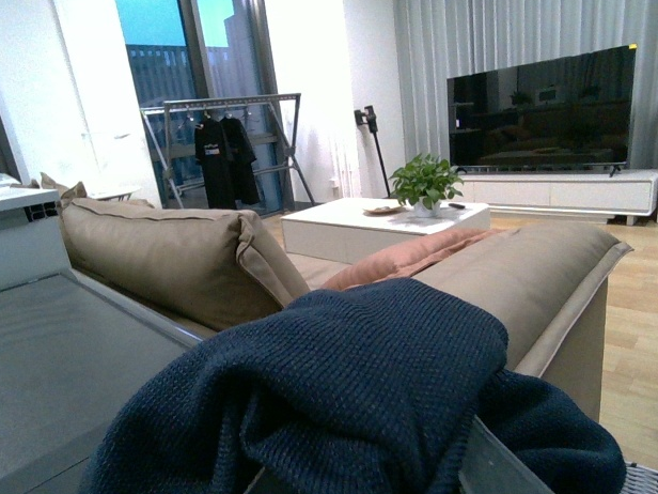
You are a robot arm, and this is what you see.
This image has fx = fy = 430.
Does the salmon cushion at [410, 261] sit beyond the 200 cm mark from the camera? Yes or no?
no

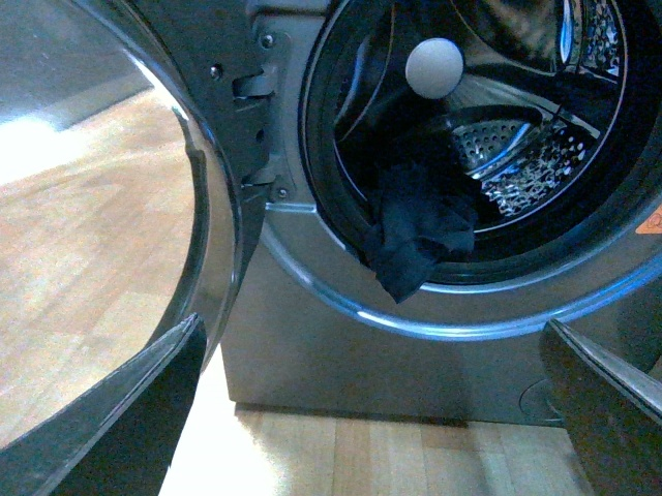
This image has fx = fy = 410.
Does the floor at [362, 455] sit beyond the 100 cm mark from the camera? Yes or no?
no

